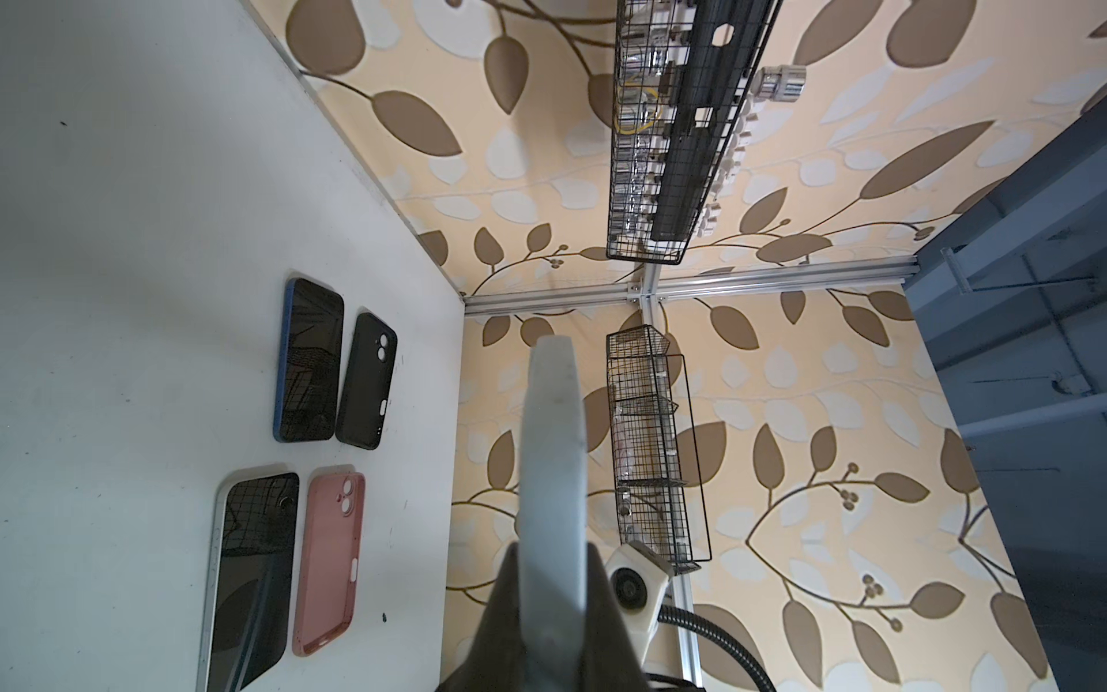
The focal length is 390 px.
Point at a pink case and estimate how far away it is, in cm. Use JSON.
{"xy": [330, 554], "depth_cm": 39.7}
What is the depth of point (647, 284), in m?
0.807
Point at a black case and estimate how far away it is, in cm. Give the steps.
Pixel: (366, 381)
Endpoints: (354, 446), (380, 320)
Span in the image = √((380 − 354)² + (446 − 320)²) = 129 px
True span ≈ 15.4 cm
Depth = focal length × true span / span in the image = 390 × 15.4 / 129 = 46.6 cm
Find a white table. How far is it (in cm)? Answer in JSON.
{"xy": [120, 240], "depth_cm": 24.3}
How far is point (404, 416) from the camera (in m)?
0.565
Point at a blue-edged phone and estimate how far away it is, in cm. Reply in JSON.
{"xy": [309, 359], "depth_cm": 38.2}
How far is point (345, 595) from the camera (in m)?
0.414
